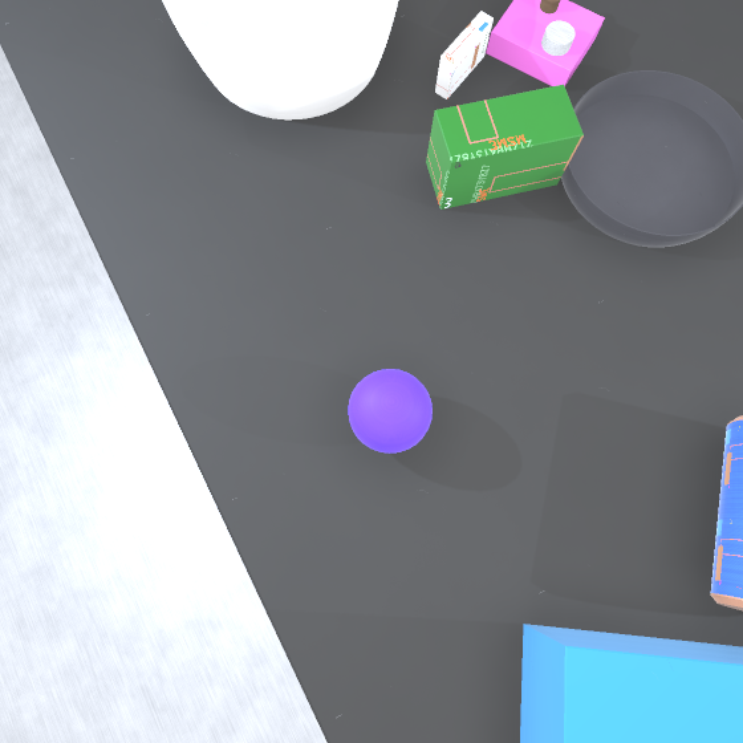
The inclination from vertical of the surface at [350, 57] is 7°.
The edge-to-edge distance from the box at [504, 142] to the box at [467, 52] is 5 cm.
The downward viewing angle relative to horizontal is 74°.
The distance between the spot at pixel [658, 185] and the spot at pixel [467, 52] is 19 cm.
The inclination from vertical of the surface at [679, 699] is 90°.
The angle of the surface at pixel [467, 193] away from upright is 0°.
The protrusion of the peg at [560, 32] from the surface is 1 cm.
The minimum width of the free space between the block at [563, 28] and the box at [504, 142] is 5 cm.
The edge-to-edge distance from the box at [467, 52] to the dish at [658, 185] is 9 cm.
